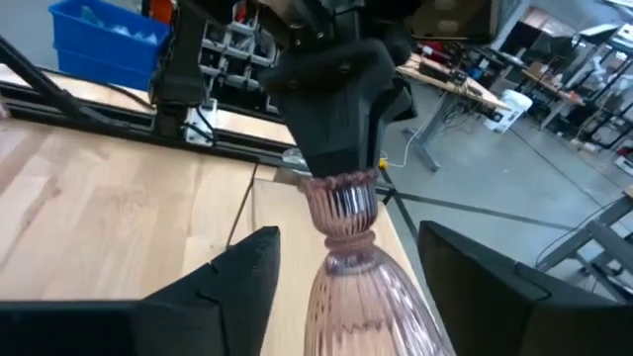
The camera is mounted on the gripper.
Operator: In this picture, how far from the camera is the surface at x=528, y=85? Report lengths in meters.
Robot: about 5.221 m
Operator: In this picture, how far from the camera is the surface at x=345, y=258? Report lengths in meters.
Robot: about 0.145 m
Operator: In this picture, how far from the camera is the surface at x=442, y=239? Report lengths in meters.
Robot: about 0.087 m
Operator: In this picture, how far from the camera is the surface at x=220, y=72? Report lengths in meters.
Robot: about 2.121 m
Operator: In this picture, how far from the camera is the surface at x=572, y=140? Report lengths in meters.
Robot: about 5.432 m
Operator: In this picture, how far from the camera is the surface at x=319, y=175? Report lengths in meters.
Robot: about 0.155 m
